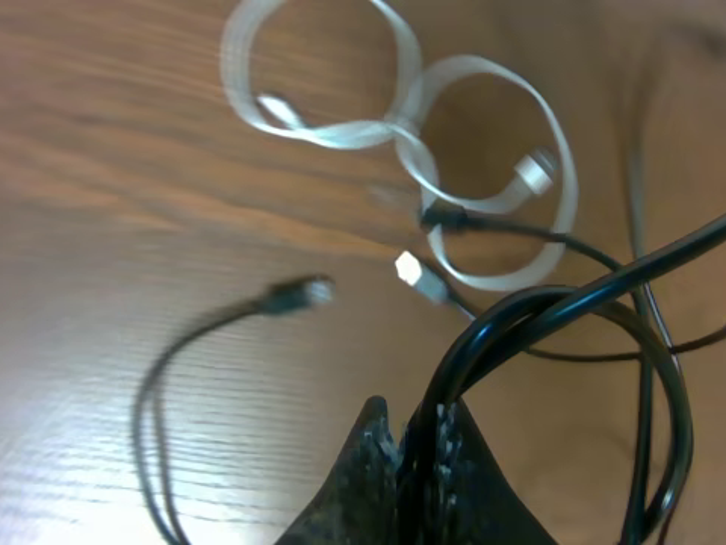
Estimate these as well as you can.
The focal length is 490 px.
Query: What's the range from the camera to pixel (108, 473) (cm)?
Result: 29.0cm
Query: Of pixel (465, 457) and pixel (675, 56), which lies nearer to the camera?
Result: pixel (465, 457)
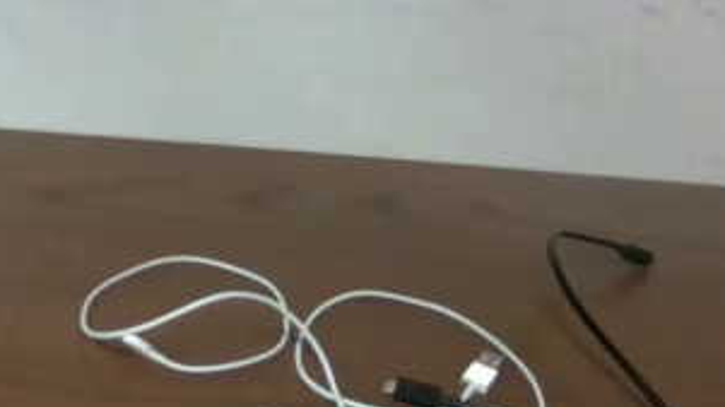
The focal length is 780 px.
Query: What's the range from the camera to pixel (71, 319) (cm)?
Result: 38.4cm
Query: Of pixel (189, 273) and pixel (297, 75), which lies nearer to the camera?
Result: pixel (189, 273)
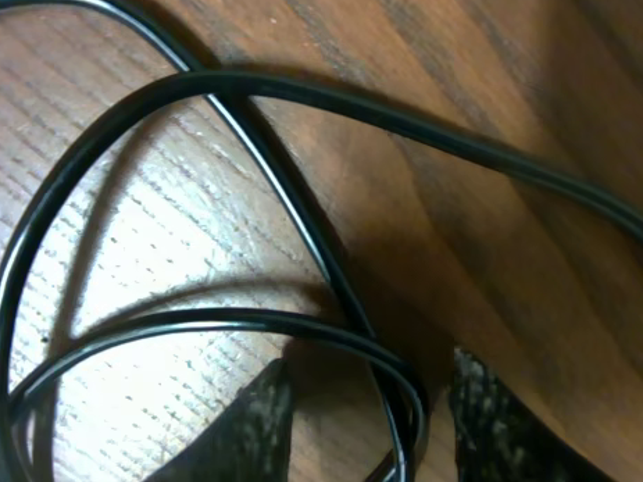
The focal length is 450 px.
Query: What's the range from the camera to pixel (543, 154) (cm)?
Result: 8.5cm
